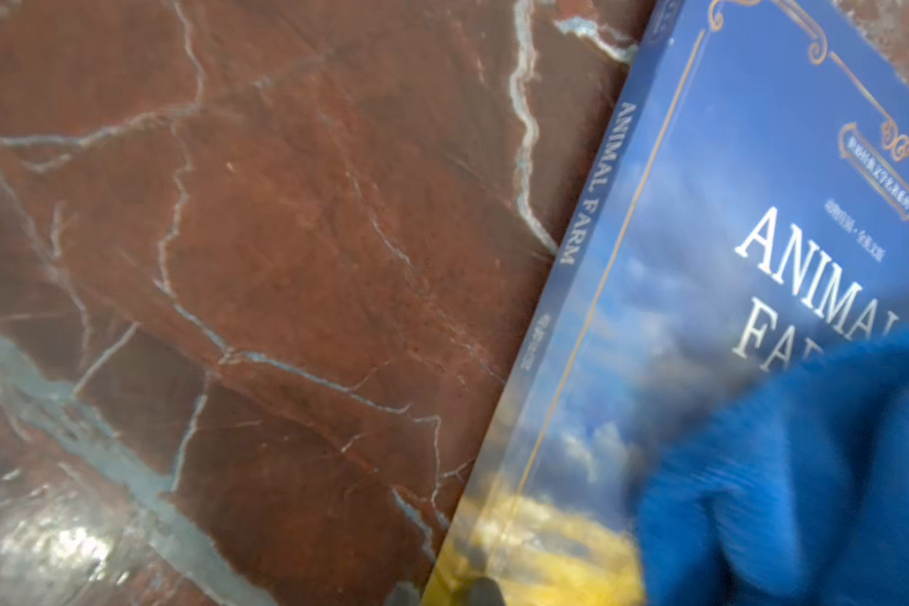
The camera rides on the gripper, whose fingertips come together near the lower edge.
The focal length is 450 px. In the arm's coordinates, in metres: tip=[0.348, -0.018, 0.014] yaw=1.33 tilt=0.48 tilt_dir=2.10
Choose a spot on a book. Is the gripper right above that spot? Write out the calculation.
Book: at (790, 218)
Spot straight below the gripper: (443, 601)
Gap right in the image ≈ 0.090 m
Gap up in the image ≈ 0.077 m
Image right, in the arm's axes = (cos(yaw), sin(yaw)) = (cos(1.33), sin(1.33)) = (0.238, 0.971)
Image up, in the arm's axes = (-sin(yaw), cos(yaw)) = (-0.971, 0.238)
Move = gap right * image right + gap up * image up = 0.090 * (0.238, 0.971) + 0.077 * (-0.971, 0.238) = (-0.053, 0.106) m
New position = tip + move = (0.348, -0.018) + (-0.053, 0.106) = (0.295, 0.088) m
Length of the move = sqrt((-0.053)^2 + 0.106^2) = 0.119 m
Lined up (within 0.02 m)? 0.119 >= 0.02, so no
